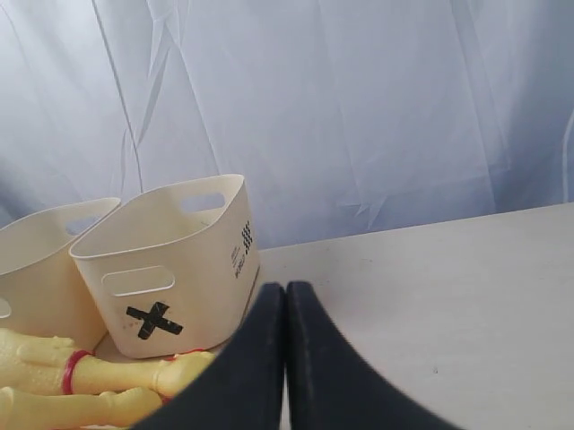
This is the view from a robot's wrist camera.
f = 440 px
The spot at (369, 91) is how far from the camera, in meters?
The spot at (369, 91) appears at a camera distance of 0.740 meters.
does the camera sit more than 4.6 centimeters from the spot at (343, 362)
Yes
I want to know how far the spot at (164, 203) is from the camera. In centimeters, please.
The spot at (164, 203) sits 69.6 centimeters from the camera.
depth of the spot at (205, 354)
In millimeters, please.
The spot at (205, 354) has a depth from the camera of 458 millimeters.
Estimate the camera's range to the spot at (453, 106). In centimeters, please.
The spot at (453, 106) has a depth from the camera of 73.4 centimeters.
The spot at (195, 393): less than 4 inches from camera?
Yes
